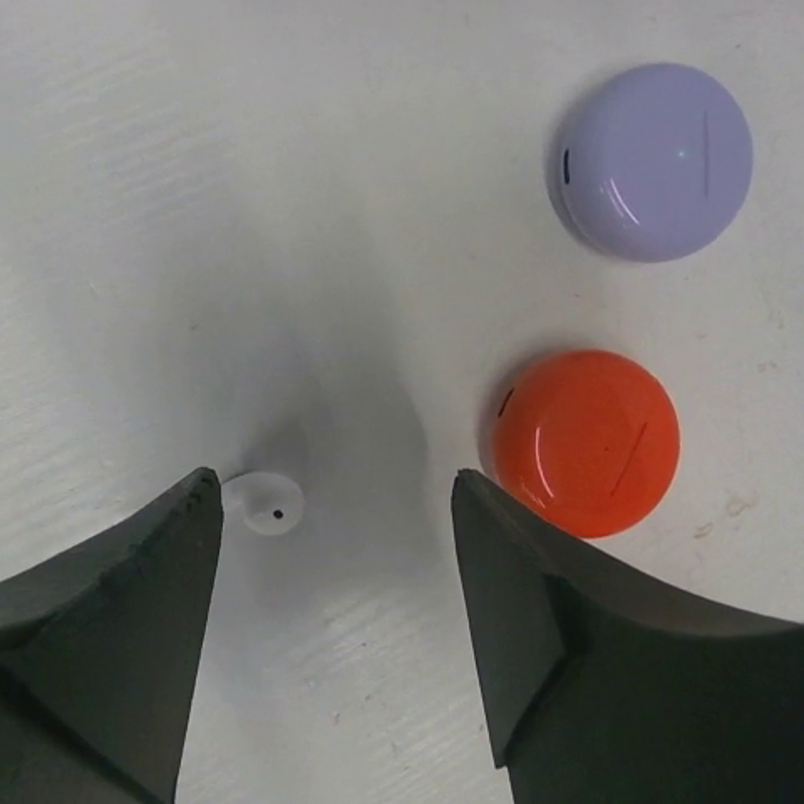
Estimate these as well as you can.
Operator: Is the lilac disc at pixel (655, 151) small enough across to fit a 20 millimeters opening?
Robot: No
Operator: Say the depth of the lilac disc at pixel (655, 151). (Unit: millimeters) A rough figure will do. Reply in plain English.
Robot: 159 millimeters or so.
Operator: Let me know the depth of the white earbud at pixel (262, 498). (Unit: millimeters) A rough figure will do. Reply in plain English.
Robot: It's roughly 168 millimeters from the lens.
